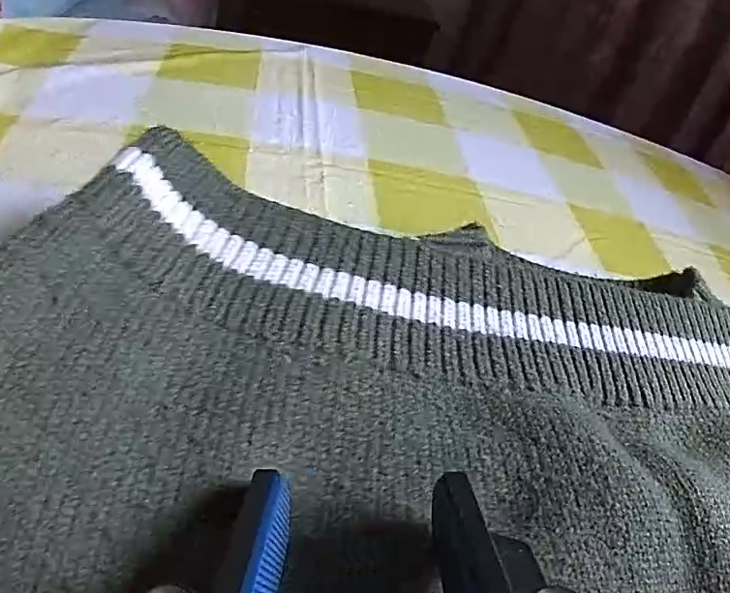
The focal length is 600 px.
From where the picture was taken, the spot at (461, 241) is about two hundred seventeen millimetres away.
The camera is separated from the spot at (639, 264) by two hundred eighty-eight millimetres.
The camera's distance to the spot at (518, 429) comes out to one hundred fifty-four millimetres.
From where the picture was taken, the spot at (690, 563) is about one hundred twenty-seven millimetres away.
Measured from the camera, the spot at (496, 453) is one hundred forty-six millimetres away.
